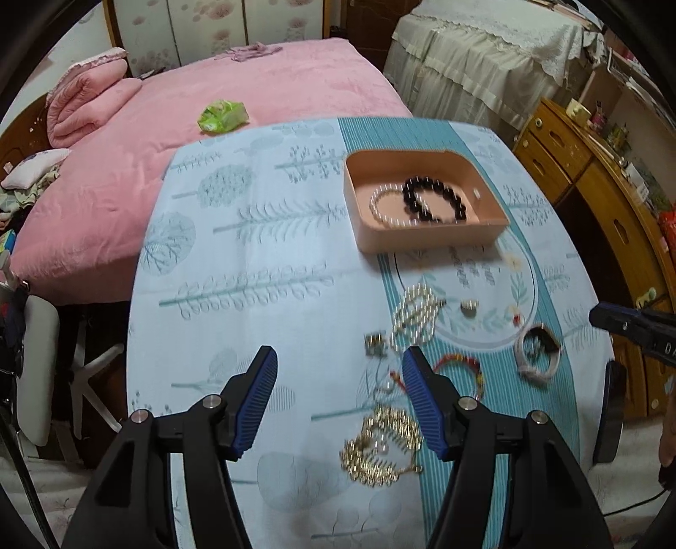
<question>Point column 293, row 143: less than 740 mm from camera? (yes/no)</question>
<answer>yes</answer>
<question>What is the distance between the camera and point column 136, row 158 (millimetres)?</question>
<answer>I'd say 564 mm.</answer>
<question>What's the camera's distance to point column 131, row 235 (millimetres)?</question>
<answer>About 474 mm.</answer>
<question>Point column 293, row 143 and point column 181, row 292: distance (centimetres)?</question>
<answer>approx 27.5 cm</answer>
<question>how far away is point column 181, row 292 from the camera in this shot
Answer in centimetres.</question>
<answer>Roughly 24.5 cm from the viewpoint.</answer>
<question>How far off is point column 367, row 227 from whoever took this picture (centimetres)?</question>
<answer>Depth: 23.4 cm.</answer>
